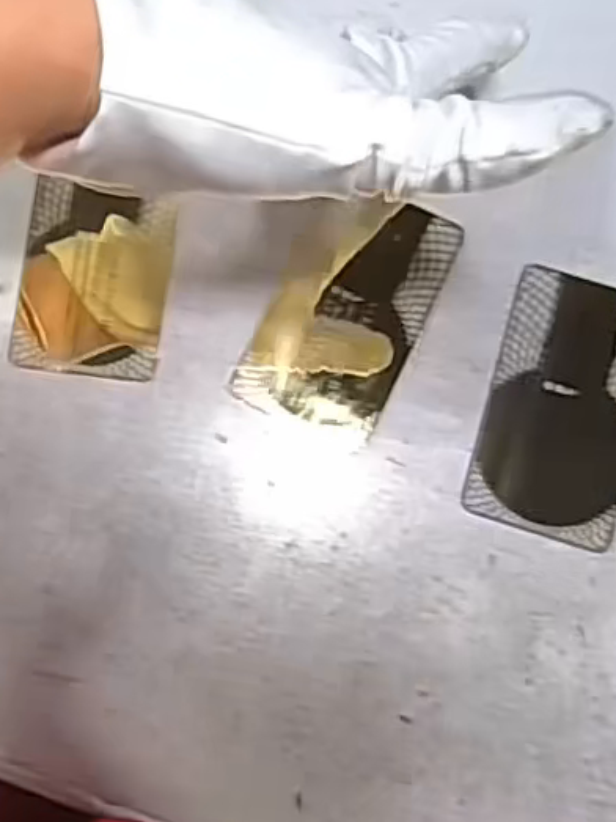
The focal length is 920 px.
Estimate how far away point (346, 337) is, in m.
0.303
